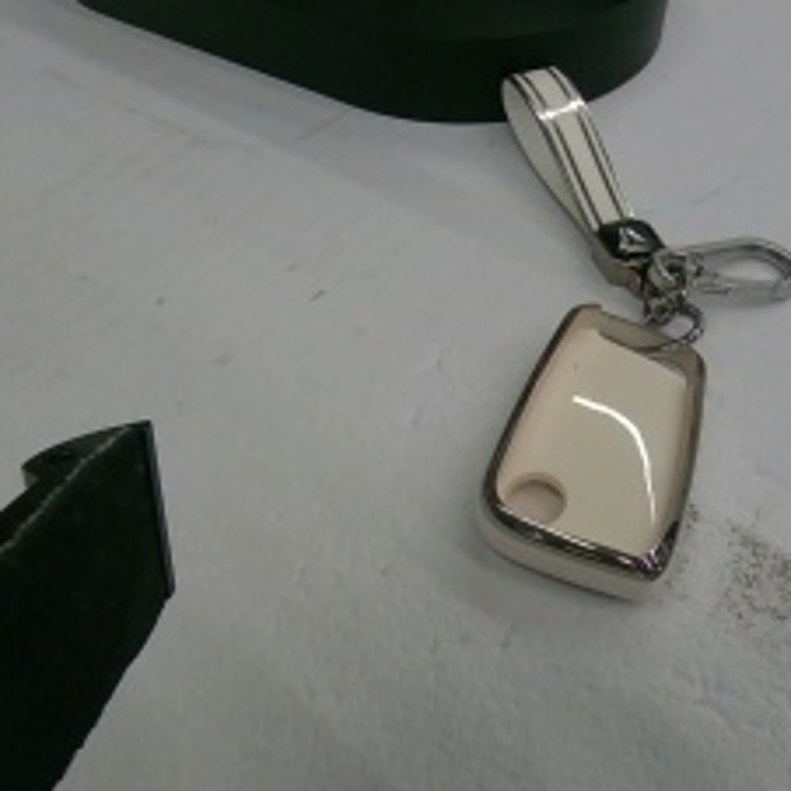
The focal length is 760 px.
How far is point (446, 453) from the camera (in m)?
0.18
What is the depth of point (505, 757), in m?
0.14
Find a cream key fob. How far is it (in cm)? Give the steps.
Pixel: (586, 488)
Endpoints: (513, 416), (689, 487)
Span in the image = √((689 - 513)² + (487 - 416)²) = 190 px
Actual span ≈ 3.9 cm
Distance = focal length · actual span / span in the image = 760 · 3.9 / 190 = 15.6 cm
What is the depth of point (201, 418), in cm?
18.5
